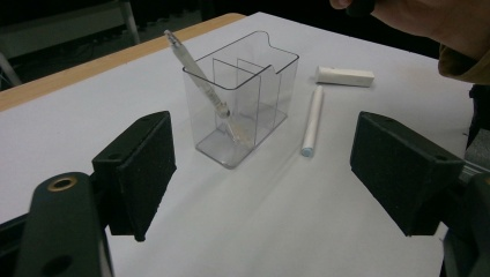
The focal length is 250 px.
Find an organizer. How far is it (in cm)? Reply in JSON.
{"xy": [264, 89], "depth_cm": 24.9}
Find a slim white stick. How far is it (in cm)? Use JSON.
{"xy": [317, 97], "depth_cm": 36.3}
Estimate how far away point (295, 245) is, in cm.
21.5
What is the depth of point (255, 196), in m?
0.250
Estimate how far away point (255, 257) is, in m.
0.207
